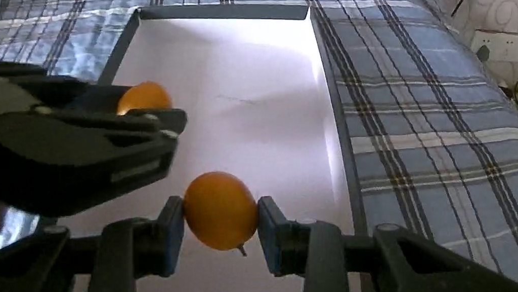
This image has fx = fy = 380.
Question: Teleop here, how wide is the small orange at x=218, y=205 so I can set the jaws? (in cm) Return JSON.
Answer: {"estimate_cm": 2.5}

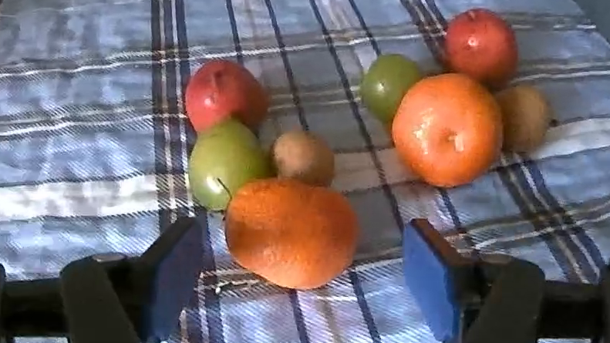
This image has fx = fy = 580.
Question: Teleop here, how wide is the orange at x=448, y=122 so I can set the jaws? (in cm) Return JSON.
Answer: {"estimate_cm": 3.9}

